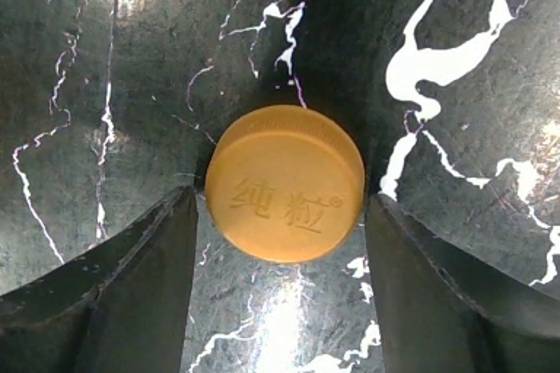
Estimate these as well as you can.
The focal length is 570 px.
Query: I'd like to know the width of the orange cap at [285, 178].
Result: 38 millimetres.
